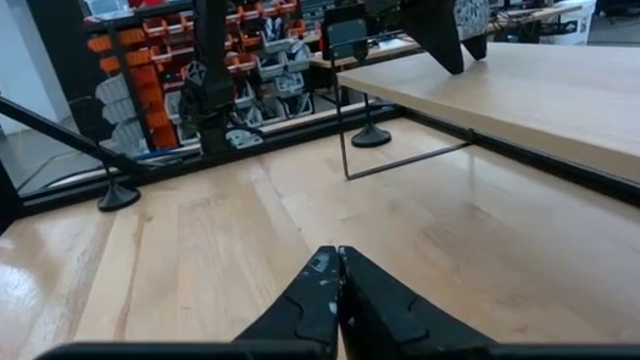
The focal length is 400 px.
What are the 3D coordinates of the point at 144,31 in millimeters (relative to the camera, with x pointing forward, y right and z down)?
(2247, -1022, -863)

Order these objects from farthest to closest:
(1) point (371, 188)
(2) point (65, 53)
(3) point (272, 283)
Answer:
(2) point (65, 53) → (1) point (371, 188) → (3) point (272, 283)

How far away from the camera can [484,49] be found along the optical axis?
41.5cm

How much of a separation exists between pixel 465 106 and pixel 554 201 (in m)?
0.219

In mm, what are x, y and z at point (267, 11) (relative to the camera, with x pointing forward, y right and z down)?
(2157, -289, -913)

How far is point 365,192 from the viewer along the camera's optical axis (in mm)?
518

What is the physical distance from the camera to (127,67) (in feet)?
7.883

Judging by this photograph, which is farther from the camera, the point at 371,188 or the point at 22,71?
the point at 22,71

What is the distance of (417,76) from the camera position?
15.74 inches

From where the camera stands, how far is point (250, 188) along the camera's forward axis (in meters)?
0.589

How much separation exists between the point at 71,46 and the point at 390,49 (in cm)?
312.1

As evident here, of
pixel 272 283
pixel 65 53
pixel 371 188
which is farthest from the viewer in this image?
pixel 65 53

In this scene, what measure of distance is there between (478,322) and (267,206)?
0.305m

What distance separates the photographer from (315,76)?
241.1cm

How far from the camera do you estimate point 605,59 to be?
33.6 cm

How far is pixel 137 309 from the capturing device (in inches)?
14.33

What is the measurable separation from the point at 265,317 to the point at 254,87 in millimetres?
2350

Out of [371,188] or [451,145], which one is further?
[451,145]

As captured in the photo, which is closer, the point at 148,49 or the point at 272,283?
the point at 272,283

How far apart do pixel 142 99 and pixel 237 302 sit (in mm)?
2454

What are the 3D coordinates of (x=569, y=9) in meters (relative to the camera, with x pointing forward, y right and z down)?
(2.806, 1.691, -1.157)

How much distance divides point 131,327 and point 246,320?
0.364ft

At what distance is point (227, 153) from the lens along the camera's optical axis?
2.346 feet
